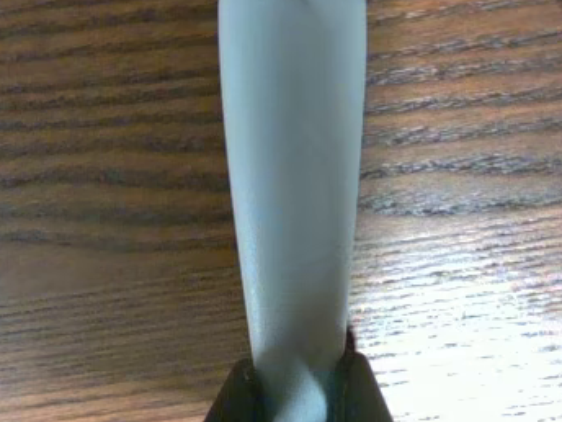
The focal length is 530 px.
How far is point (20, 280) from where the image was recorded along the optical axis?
92 mm

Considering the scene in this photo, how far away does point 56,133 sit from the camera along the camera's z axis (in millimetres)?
84

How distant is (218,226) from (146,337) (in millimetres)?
25

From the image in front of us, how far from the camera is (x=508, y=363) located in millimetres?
99

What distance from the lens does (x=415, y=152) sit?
0.285 ft

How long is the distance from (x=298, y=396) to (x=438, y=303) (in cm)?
3.0

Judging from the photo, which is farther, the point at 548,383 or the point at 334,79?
the point at 548,383

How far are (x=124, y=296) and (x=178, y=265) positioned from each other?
11mm

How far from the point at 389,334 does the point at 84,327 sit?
0.180 ft

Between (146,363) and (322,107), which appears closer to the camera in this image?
(322,107)

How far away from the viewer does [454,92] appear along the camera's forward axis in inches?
3.31

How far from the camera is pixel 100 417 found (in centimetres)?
10.1

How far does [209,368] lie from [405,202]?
46mm

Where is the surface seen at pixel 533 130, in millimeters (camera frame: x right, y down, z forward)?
(41, -13, 86)

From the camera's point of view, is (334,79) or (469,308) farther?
(469,308)

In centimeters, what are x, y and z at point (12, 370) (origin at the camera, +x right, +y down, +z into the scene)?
(-4.9, 2.9, 9.7)

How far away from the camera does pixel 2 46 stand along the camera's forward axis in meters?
0.080

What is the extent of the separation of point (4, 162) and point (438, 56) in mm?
72

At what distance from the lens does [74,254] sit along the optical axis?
3.57 inches

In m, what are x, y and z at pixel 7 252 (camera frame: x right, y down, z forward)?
(-0.047, 0.007, 0.090)

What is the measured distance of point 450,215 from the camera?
9.0 cm
